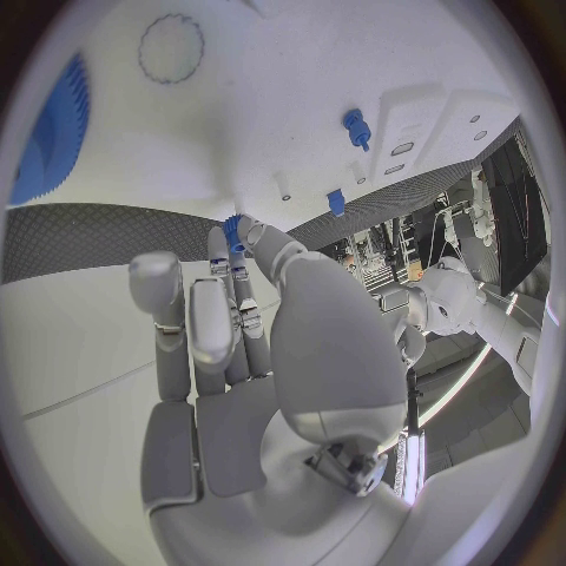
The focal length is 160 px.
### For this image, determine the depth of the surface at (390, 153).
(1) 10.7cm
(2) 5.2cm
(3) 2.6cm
1

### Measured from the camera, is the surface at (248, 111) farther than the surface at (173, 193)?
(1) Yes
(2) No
2

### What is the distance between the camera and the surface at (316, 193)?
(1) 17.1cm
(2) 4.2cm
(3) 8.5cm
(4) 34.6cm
1

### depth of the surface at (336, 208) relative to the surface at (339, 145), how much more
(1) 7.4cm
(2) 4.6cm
1

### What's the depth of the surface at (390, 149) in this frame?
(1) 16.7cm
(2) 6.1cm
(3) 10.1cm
3

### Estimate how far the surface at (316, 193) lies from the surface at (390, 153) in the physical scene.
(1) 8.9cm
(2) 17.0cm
1

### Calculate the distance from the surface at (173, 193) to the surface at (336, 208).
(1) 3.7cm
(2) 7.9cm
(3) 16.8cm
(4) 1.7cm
3

